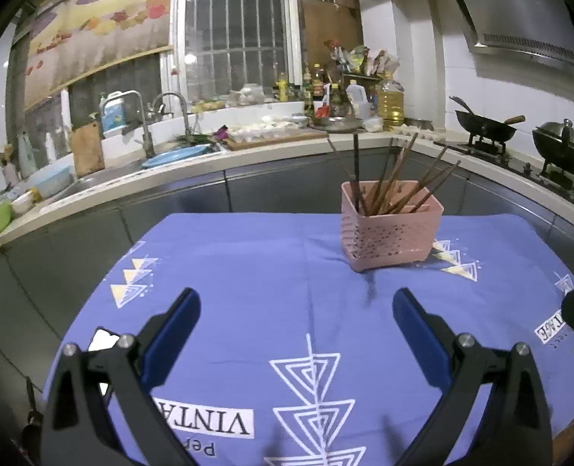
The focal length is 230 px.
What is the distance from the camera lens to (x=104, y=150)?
0.890 m

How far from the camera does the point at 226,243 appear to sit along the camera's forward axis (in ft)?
1.514

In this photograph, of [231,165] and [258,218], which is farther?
[231,165]

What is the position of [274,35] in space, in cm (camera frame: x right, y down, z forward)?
(-10.1, -128.7, 113.2)

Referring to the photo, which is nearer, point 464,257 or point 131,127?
point 464,257

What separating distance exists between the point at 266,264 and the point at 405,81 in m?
1.358

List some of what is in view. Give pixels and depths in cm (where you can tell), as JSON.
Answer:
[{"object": "phone", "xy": [100, 340]}, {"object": "oil jug", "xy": [391, 100], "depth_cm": 100.4}, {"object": "purple printed cloth", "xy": [262, 277], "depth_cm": 37.0}]

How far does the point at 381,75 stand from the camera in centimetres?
99.3

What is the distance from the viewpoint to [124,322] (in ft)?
0.937

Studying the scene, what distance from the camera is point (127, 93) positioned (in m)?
0.723

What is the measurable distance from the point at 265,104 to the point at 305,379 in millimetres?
1256

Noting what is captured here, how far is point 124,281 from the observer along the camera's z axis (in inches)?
14.29

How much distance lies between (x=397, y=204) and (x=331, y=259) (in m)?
0.144

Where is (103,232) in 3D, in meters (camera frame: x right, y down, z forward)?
(-0.632, 0.003, 0.626)

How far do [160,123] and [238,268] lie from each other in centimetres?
102.0

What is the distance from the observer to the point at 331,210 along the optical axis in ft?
3.108

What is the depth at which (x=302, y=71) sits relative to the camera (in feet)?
3.884

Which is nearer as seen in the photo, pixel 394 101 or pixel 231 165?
pixel 231 165
